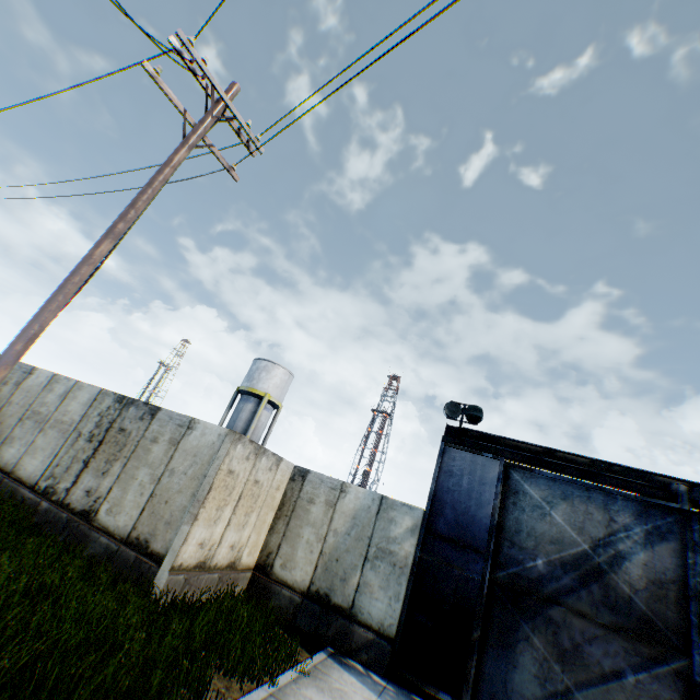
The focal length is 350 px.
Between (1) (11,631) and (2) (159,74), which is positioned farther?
(2) (159,74)

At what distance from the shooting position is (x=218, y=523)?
320 inches

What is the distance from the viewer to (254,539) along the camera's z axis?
9578mm

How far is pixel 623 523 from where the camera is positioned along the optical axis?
26.5 feet

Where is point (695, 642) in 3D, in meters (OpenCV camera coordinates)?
(6.77, 5.74, 6.87)

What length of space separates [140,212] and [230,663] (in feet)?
26.7

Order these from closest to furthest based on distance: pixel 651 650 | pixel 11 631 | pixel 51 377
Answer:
pixel 11 631
pixel 651 650
pixel 51 377

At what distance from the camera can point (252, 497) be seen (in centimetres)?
917

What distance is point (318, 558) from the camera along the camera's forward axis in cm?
941

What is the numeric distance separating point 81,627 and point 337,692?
4503 millimetres

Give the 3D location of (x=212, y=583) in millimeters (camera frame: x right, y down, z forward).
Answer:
(-3229, 5494, 8234)

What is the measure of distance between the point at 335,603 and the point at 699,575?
7980mm

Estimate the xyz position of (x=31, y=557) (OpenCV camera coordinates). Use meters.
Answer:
(-5.57, 3.62, 6.11)

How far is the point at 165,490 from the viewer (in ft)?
26.2

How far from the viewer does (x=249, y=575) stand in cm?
959

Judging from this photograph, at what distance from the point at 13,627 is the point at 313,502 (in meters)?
6.86

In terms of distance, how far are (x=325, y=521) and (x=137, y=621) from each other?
5099 mm

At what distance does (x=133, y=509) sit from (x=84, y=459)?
2.41 meters

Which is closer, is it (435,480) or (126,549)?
(126,549)

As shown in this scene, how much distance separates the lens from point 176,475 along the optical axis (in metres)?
8.12

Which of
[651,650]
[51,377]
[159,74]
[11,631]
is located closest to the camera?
[11,631]

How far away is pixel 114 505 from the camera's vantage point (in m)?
8.17

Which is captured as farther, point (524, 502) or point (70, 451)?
point (70, 451)
